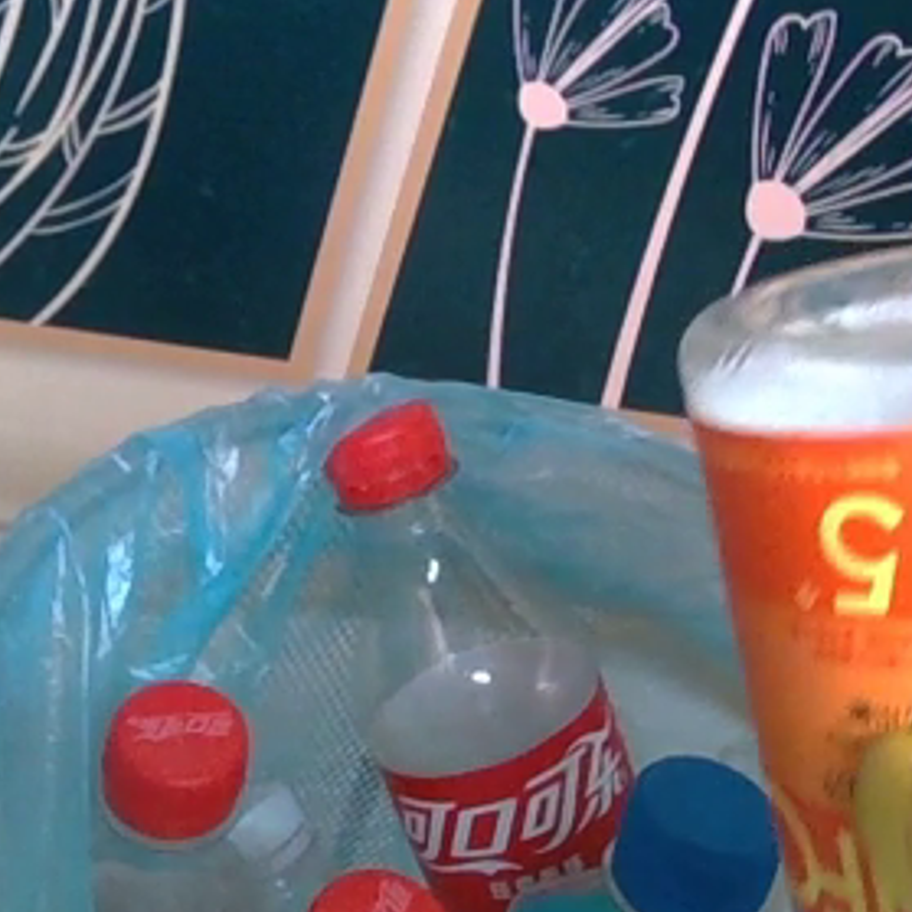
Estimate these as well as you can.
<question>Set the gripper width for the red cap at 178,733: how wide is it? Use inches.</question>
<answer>1.2 inches</answer>
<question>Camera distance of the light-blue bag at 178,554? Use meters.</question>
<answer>0.304 meters</answer>
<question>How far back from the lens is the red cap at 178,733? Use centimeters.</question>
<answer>26.9 centimeters</answer>
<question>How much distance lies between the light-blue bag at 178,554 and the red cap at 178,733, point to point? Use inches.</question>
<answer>1.8 inches</answer>
